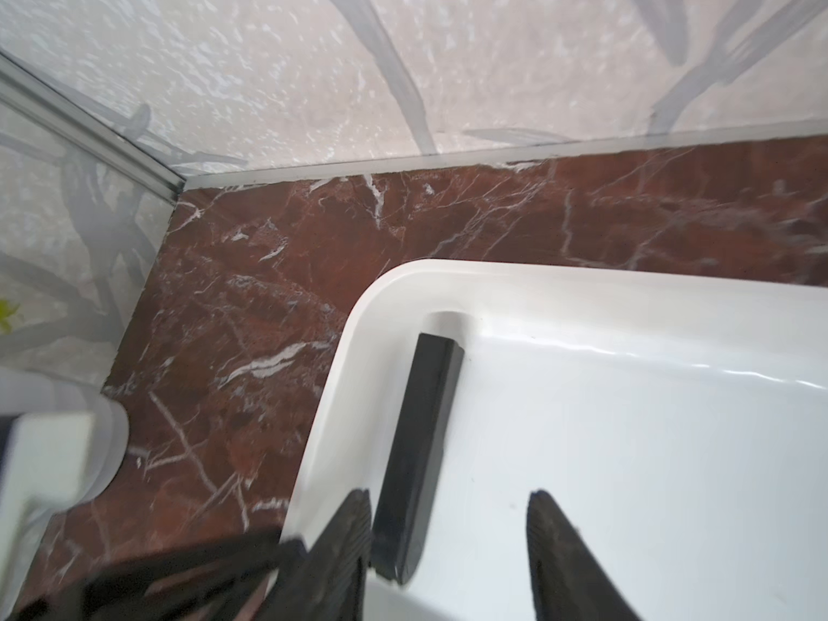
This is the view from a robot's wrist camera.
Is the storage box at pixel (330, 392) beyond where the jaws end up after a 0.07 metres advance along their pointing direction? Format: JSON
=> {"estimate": true}
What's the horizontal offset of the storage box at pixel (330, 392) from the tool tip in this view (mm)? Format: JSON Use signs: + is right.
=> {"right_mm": -71}
